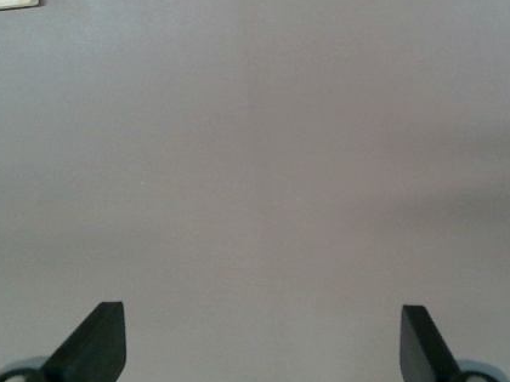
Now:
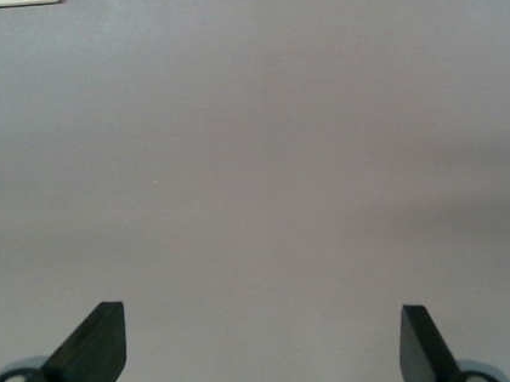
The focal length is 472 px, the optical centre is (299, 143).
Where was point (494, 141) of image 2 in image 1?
[482, 133]
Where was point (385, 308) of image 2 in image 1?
[383, 303]
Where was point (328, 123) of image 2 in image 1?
[314, 119]
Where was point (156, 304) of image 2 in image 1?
[147, 306]
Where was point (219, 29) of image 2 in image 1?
[200, 28]
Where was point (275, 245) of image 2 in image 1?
[264, 243]
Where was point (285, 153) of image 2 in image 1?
[272, 151]
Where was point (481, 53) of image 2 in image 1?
[466, 45]
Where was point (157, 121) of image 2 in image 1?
[142, 123]
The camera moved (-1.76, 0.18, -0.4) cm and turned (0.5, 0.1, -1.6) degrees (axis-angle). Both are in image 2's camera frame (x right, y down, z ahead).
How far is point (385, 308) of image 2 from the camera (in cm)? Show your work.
Match in image 1: (383, 303)
Lens distortion: small
Corrected for the turn = (383, 303) rotated by (-0.5, -0.1, 1.6) degrees = (378, 310)
Disparity in x = 378 − 385 = -7 px, too small to triangulate
Depth by eye ≈ 60.9 cm
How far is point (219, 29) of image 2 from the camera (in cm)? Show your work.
Match in image 1: (200, 28)
Lens distortion: small
Corrected for the turn = (200, 28) rotated by (-0.5, -0.1, 1.6) degrees = (203, 30)
Disparity in x = 203 − 219 = -16 px
Pixels from centre = 203 − 299 = -96 px
Depth = (focal length × move right − pixels from centre × move ahead) / disparity = (472 × (-1.76) − (-96) × (-0.4)) / (-16) = (-830.72 − 38.4) / (-16) = -869.12 / (-16) = 54.3 cm
